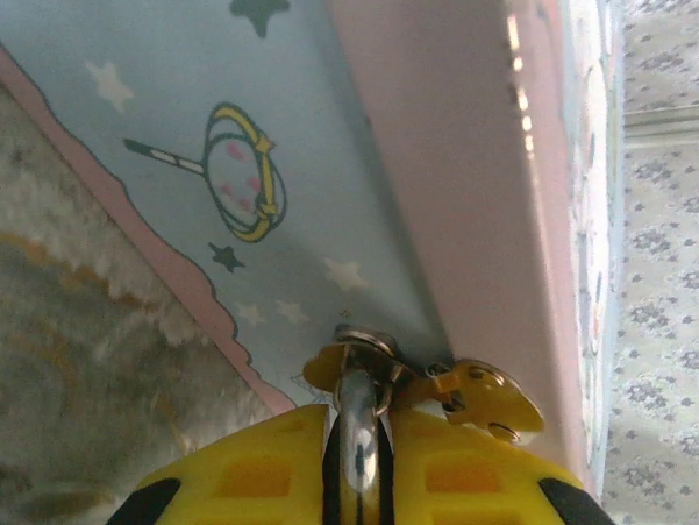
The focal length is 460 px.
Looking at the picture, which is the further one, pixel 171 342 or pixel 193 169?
pixel 171 342

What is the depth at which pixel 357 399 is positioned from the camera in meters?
0.066

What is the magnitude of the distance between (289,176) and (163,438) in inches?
2.63

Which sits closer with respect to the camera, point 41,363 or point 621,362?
point 41,363

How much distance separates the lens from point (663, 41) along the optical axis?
1.863 ft

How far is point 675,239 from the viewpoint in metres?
0.687

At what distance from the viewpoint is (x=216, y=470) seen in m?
0.068

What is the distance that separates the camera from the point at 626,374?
678mm

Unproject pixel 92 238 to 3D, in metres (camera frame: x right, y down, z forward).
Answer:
(-0.046, -0.004, 0.081)

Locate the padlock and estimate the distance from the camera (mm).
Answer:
(357,390), 68 mm

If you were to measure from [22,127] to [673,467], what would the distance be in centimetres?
80.3

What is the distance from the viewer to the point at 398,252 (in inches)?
2.44

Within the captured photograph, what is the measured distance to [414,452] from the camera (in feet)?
0.230

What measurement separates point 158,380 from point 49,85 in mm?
57

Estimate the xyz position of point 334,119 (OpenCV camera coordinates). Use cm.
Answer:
(-0.2, -1.6, 5.1)

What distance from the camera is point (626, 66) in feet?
2.040

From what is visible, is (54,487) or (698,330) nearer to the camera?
(54,487)
